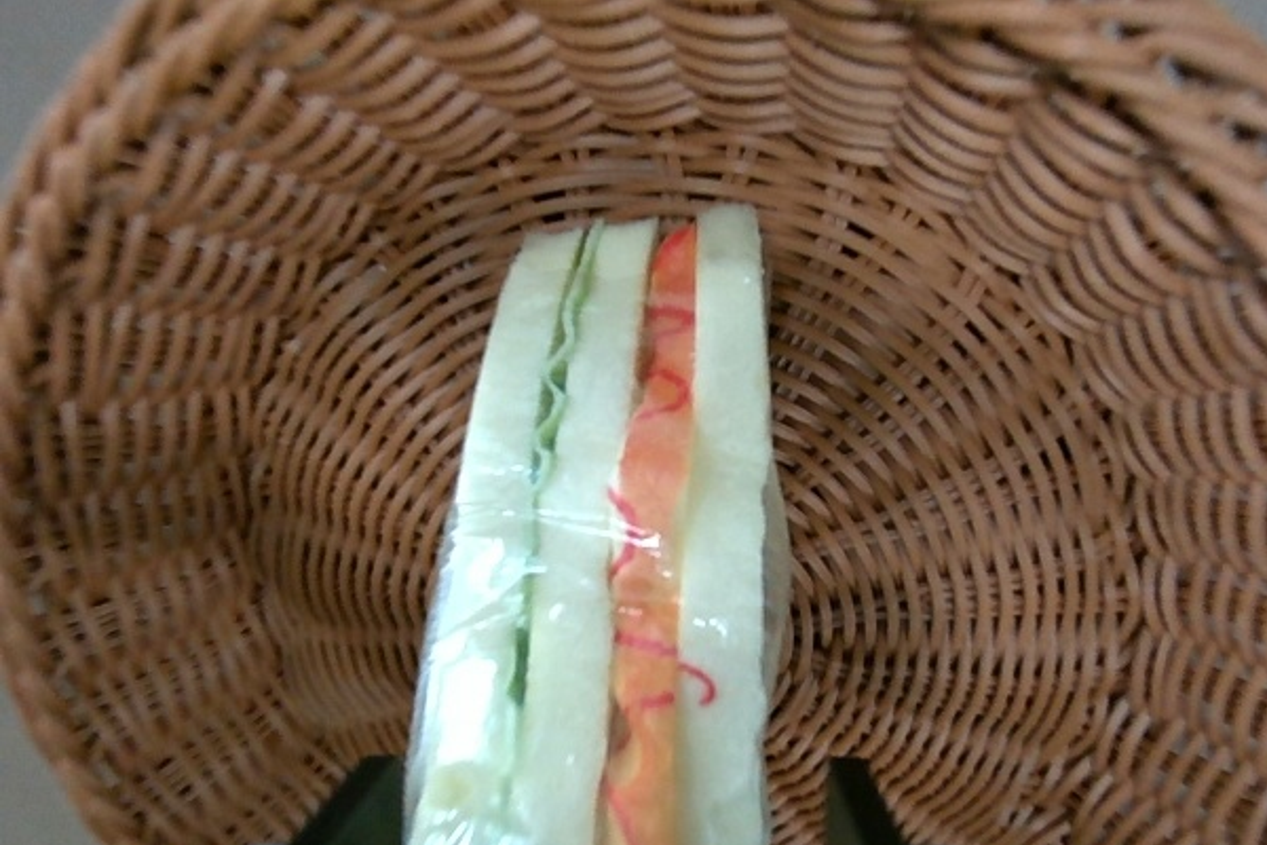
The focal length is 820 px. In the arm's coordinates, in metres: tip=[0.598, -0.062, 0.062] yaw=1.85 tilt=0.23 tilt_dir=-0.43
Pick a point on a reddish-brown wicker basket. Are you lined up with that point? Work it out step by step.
Reddish-brown wicker basket: at (1016, 421)
Spot straight below the gripper: (661, 658)
Offset right in the image ~ 0.079 m
Offset up in the image ~ 0.064 m
Image right, in the arm's axes = (cos(yaw), sin(yaw)) = (cos(1.85), sin(1.85)) = (-0.276, 0.961)
Image up, in the arm's axes = (-sin(yaw), cos(yaw)) = (-0.961, -0.276)
Move = offset right * image right + offset up * image up = 0.079 * (-0.276, 0.961) + 0.064 * (-0.961, -0.276) = (-0.083, 0.058) m
Target = tip + move = (0.598, -0.062) + (-0.083, 0.058) = (0.515, -0.004) m
Distance to move = sqrt((-0.083)**2 + 0.058**2) = 0.101 m
Lined up (within 0.02 m)? 0.101 >= 0.02, so no
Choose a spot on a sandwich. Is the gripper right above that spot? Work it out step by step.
Sandwich: at (611, 632)
Spot straight below the gripper: (661, 658)
Offset right in the image ~ 0.006 m (as if seen from straight overhead; perspective puts the point's pixel left of the landing spot)
Offset up in the image ~ 0.048 m
Image right, in the arm's axes = (cos(yaw), sin(yaw)) = (cos(1.85), sin(1.85)) = (-0.276, 0.961)
Image up, in the arm's axes = (-sin(yaw), cos(yaw)) = (-0.961, -0.276)
Move = offset right * image right + offset up * image up = 0.006 * (-0.276, 0.961) + 0.048 * (-0.961, -0.276) = (-0.048, -0.007) m
Target = tip + move = (0.598, -0.062) + (-0.048, -0.007) = (0.550, -0.069) m
Distance to move = sqrt((-0.048)**2 + (-0.007)**2) = 0.049 m
Lined up (within 0.02 m)? 0.049 >= 0.02, so no
